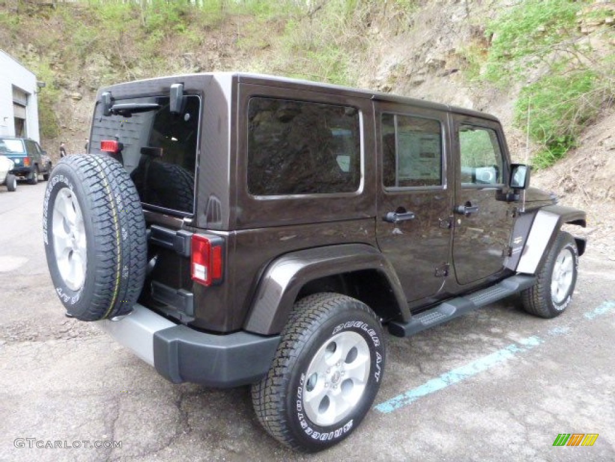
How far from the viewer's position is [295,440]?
227cm

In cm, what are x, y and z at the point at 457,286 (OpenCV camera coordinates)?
(115, 43, 352)

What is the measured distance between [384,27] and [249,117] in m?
17.9

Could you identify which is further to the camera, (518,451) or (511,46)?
(511,46)

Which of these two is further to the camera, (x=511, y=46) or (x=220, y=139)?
(x=511, y=46)

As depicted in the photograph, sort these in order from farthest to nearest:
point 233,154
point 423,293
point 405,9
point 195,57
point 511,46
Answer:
point 195,57
point 405,9
point 511,46
point 423,293
point 233,154

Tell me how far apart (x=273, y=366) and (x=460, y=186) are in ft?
6.55

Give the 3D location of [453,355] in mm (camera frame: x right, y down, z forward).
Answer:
(1135, 971, 3576)

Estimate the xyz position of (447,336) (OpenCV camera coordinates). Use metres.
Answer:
(1.20, 0.90, 3.93)

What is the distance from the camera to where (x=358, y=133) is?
2.66m

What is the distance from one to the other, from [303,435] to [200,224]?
3.80 ft

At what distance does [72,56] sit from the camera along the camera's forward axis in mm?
29688

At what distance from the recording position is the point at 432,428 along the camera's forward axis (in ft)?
8.72

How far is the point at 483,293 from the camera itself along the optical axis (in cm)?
371

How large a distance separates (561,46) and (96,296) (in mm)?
10010

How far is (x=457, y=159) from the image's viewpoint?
335 cm

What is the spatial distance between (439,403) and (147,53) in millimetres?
32849

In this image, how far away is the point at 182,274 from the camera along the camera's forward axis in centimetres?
232

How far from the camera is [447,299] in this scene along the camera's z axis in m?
3.49

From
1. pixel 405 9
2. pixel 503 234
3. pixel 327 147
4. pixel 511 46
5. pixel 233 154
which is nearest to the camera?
pixel 233 154

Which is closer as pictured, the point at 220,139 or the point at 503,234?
the point at 220,139

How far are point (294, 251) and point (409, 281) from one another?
1041 millimetres

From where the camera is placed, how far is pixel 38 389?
2932mm
